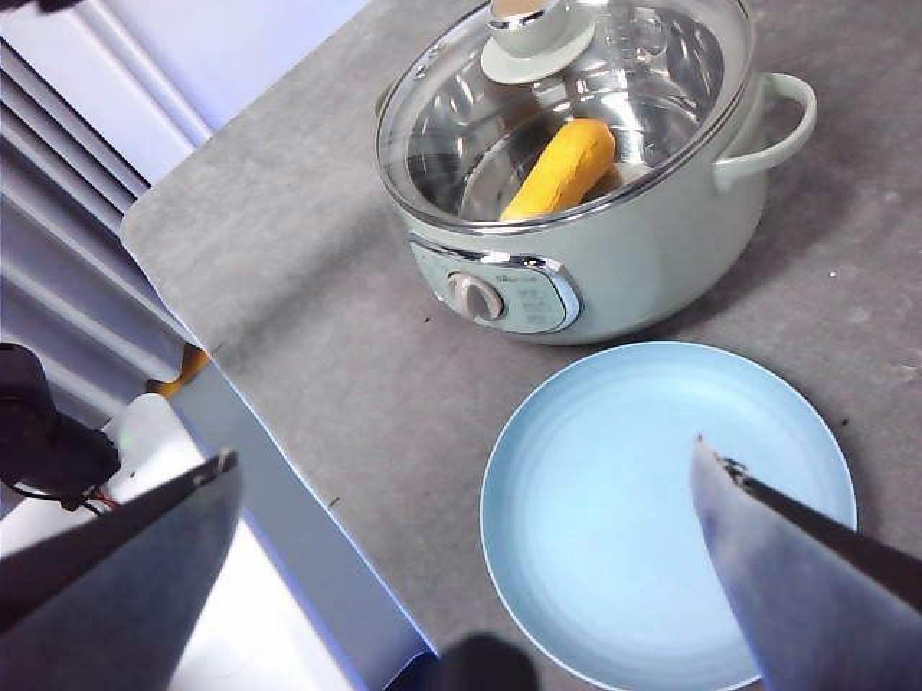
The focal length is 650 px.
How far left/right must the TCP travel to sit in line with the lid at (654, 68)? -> 0.127 metres to the right
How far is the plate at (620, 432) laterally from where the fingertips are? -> 0.094 metres to the right
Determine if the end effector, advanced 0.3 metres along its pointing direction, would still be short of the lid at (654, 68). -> yes
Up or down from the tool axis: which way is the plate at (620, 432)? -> down
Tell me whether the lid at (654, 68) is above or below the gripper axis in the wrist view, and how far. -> 0.087 metres up
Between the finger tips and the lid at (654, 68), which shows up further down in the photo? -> the finger tips
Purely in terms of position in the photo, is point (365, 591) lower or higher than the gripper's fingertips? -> lower
